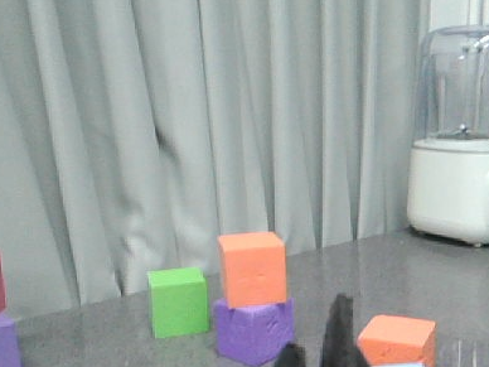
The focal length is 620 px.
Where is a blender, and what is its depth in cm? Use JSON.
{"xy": [477, 133], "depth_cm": 107.1}
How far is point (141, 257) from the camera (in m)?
0.845
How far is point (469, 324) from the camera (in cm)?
73.6
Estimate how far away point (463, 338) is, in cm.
69.5
